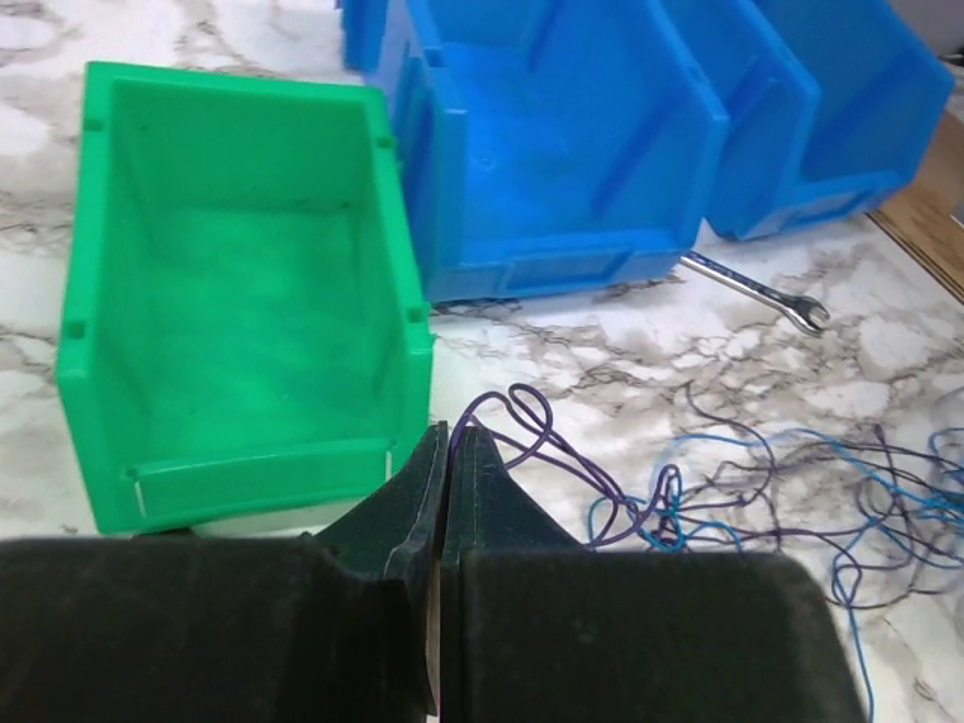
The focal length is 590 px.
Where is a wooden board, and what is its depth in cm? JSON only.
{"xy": [915, 217], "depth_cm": 48.3}
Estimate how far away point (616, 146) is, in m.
0.357
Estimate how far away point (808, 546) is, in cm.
32.7
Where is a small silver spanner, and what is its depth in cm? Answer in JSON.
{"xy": [808, 315], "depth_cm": 40.5}
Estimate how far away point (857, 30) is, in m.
0.420
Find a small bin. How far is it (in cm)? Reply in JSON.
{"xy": [246, 354], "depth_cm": 27.9}
